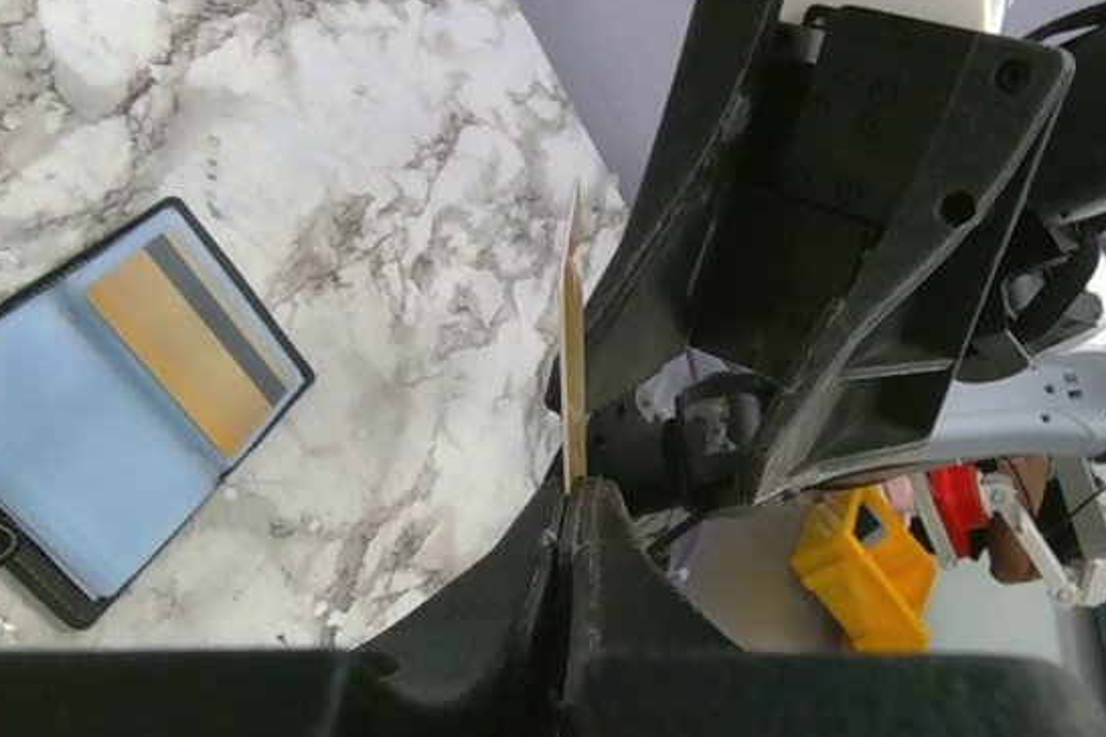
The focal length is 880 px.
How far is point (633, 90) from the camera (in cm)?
76.8
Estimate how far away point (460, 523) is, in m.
0.497
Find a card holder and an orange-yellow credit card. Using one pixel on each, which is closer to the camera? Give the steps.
Card holder: at (77, 416), depth: about 31.5 cm
Orange-yellow credit card: at (167, 310), depth: about 35.2 cm
Comparison: 31.5 < 35.2
Closer: card holder
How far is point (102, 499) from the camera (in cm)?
31.5
